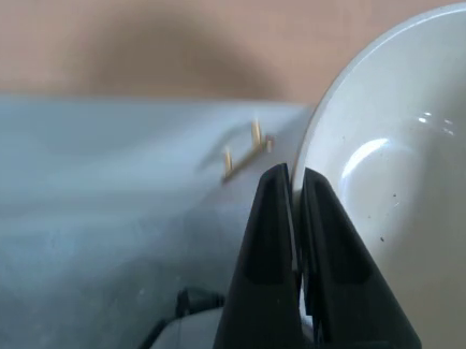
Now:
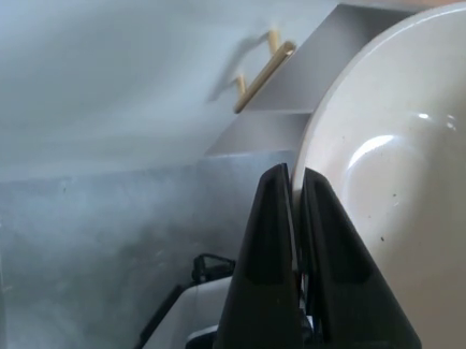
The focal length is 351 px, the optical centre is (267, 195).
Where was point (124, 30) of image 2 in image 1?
[127, 131]
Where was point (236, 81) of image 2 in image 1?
[224, 156]
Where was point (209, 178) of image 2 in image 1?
[195, 225]
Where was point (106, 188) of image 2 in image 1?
[94, 237]
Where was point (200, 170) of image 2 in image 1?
[186, 217]
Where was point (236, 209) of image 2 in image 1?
[221, 255]
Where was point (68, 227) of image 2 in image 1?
[53, 276]
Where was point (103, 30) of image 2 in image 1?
[110, 131]
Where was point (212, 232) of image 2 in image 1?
[196, 278]
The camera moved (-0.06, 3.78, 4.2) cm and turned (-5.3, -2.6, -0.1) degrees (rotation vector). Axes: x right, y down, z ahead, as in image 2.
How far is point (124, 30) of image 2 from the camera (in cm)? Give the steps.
In image 1: (127, 131)
Lens distortion: small
Without the rotation = (127, 131) rotated by (5.3, 2.6, 0.1) degrees = (143, 98)
Parallax in y = 98 - 30 = 68 px
Pixels from centre = 98 - 195 = -97 px
Depth = (focal length * move down - pixels from centre * move ahead) / parallax = (351 * 3.78 - (-97) * 4.2) / 68 = (1326.78 - (-407.4)) / 68 = 1734.18 / 68 = 25.5 cm
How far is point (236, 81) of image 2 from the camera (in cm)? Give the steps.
In image 1: (224, 156)
Lens distortion: small
Without the rotation = (224, 156) rotated by (5.3, 2.6, 0.1) degrees = (240, 123)
Parallax in y = 123 - 81 = 42 px
Pixels from centre = 123 - 195 = -72 px
Depth = (focal length * move down - pixels from centre * move ahead) / parallax = (351 * 3.78 - (-72) * 4.2) / 42 = (1326.78 - (-302.4)) / 42 = 1629.18 / 42 = 38.8 cm
